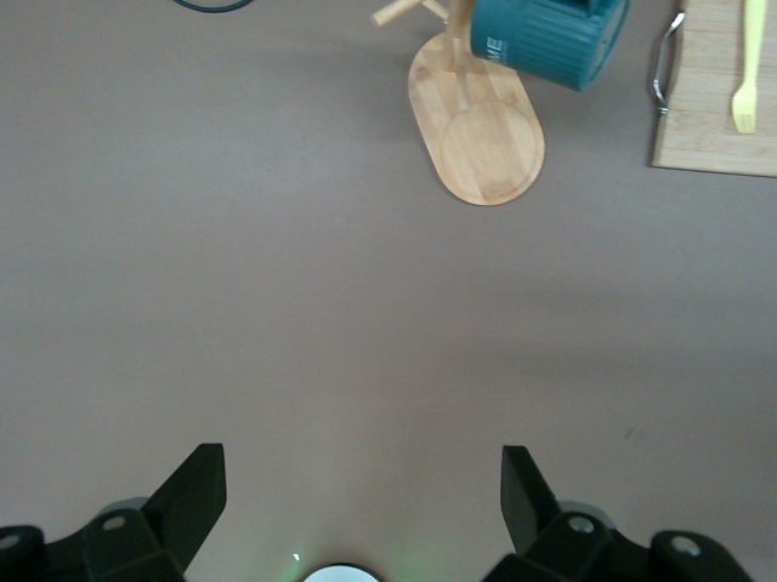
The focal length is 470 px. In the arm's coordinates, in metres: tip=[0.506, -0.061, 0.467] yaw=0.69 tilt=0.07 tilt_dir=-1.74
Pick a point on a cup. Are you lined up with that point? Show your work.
Cup: at (546, 40)
Going straight down, the gripper lands at: (402, 296)
Offset right in the image ≈ 0.121 m
Offset up in the image ≈ 0.227 m
Image right, in the arm's axes = (cos(yaw), sin(yaw)) = (cos(0.69), sin(0.69)) = (0.771, 0.637)
Image up, in the arm's axes = (-sin(yaw), cos(yaw)) = (-0.637, 0.771)
Move = offset right · image right + offset up · image up = 0.121 · (0.771, 0.637) + 0.227 · (-0.637, 0.771) = (-0.051, 0.252) m
Target = tip + move = (0.506, -0.061) + (-0.051, 0.252) = (0.455, 0.191) m
Distance to move = √((-0.051)² + 0.252²) = 0.257 m
Lined up (within 0.02 m)? 0.257 ≥ 0.02, so no
